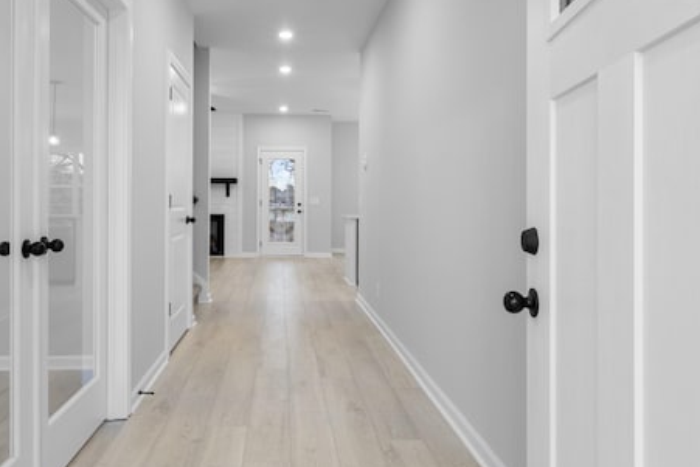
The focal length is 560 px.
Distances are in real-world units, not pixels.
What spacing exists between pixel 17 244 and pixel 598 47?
1.68 meters

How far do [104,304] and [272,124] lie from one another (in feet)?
27.9

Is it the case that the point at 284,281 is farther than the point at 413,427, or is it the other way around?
the point at 284,281

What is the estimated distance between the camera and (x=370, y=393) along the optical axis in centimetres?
314

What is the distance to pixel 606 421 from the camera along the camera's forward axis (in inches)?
35.6

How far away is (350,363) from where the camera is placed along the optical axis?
3689mm

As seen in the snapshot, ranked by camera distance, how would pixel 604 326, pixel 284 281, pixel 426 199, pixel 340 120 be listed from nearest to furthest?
pixel 604 326, pixel 426 199, pixel 284 281, pixel 340 120

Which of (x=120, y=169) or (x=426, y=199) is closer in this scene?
(x=120, y=169)

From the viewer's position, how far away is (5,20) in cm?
160

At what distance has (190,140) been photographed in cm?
455

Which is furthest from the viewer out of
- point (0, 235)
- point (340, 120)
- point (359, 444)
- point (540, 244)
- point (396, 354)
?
point (340, 120)

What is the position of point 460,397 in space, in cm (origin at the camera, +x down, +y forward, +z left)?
(74, 267, -49)

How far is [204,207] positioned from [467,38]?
149 inches

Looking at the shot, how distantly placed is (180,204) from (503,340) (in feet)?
9.17

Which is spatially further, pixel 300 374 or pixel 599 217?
pixel 300 374

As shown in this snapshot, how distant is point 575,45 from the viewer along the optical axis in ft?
3.25

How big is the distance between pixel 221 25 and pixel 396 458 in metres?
4.06

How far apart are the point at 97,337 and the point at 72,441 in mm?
450

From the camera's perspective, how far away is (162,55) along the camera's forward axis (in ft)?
11.1

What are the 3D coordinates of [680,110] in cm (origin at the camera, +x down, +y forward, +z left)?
(-15, 71, -39)

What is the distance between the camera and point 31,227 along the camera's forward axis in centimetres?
178

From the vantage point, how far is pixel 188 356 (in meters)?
3.75

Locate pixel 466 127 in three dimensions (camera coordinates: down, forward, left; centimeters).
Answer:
(-47, 253, -51)
